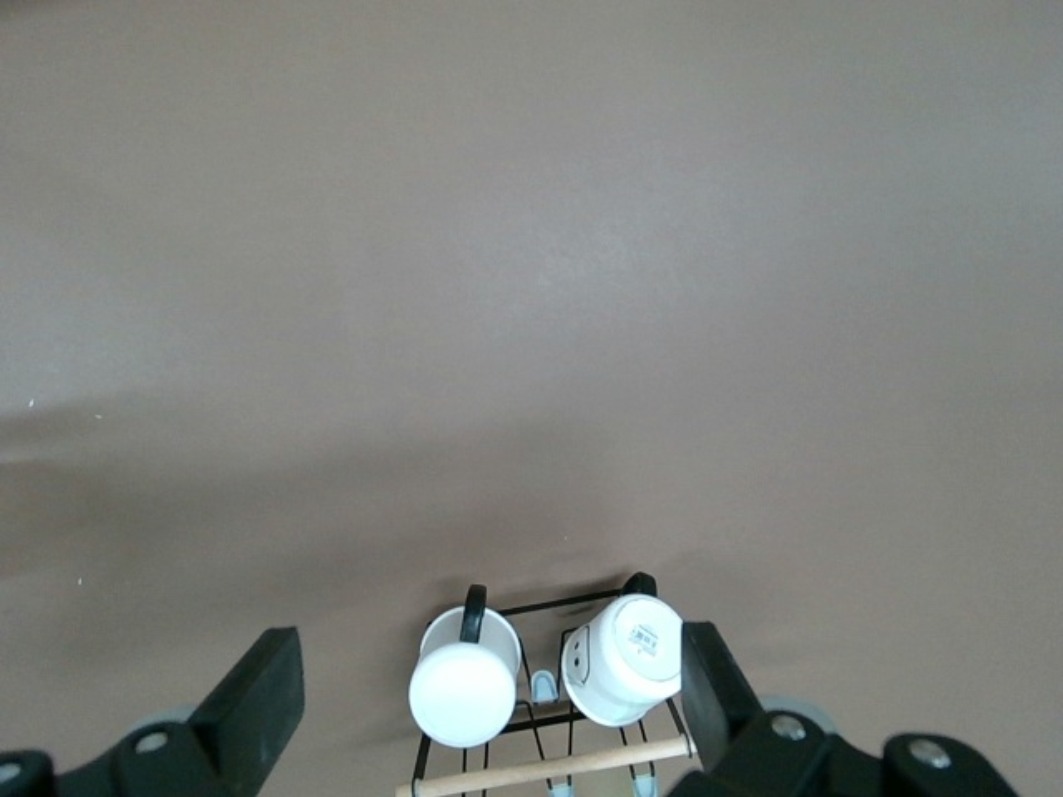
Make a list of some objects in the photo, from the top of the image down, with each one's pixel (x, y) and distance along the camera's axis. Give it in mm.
1. white mug: [623, 663], 517 mm
2. white mug: [462, 688], 521 mm

